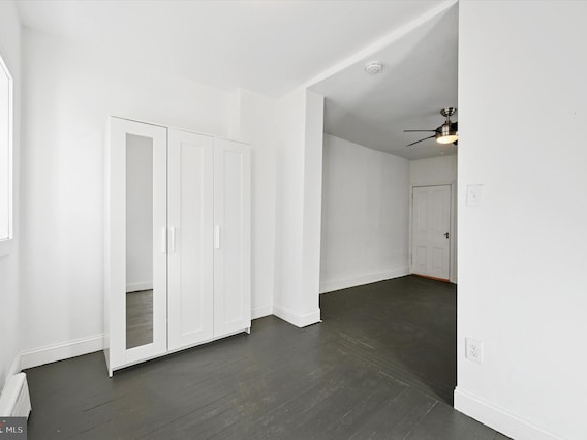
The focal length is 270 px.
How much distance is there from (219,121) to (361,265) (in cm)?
373

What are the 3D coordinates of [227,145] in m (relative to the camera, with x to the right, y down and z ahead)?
(-0.68, -0.77, 2.70)

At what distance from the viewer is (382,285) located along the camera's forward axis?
17.2 feet

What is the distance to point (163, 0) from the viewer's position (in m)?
1.81

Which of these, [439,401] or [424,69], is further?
[424,69]

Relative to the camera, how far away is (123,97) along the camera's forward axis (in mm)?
2562

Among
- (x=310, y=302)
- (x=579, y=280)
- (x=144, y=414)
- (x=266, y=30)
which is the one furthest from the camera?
(x=310, y=302)

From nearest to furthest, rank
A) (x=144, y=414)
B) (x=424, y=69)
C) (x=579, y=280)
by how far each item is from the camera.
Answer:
(x=579, y=280)
(x=144, y=414)
(x=424, y=69)

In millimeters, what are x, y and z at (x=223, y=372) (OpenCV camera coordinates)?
(-576, 1245, 2153)

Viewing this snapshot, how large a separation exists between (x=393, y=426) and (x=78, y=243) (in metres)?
2.85

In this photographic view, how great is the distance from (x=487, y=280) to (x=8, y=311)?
3.18m

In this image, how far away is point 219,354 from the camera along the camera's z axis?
243cm

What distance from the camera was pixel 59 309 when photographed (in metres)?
2.26

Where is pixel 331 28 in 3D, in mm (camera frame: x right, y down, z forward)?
(294, -1525, 2123)

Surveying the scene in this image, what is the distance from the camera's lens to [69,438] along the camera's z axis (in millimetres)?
1472

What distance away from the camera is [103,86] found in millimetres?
2463

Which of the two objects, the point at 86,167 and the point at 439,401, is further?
the point at 86,167

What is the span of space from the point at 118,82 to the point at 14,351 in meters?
2.44

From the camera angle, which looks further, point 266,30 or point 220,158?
point 220,158

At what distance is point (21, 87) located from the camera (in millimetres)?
2098

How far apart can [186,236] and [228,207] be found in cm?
52

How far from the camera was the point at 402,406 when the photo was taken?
183cm

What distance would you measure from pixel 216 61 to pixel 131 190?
1492 mm
